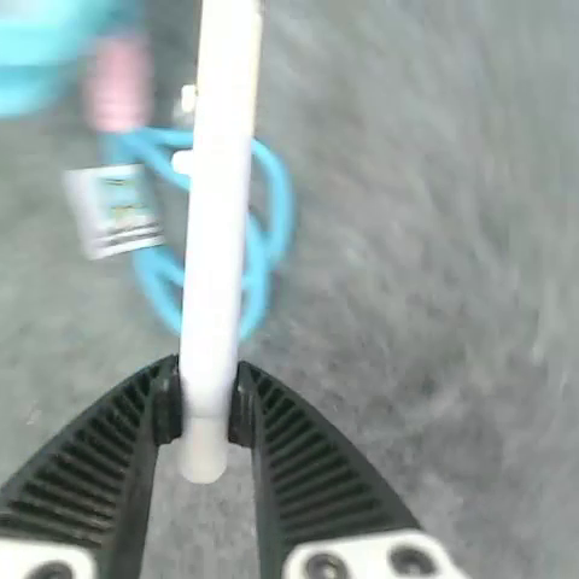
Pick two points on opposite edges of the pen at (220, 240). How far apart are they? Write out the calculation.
Physical size ≈ 1.3 cm
Edges: (187, 239), (244, 242)
Apparent size = √((244 − 187)² + (242 − 239)²) = 57 px
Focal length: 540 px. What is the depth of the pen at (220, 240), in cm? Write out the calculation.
Depth = focal length × physical size / apparent size = 540 × 1.3 / 57 = 12.3 cm
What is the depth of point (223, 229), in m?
0.12
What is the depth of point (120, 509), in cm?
8.4
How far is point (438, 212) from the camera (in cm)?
22.3
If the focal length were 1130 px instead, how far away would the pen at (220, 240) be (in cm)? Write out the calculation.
Depth = focal length × physical size / apparent size = 1130 × 1.3 / 57 = 25.8 cm
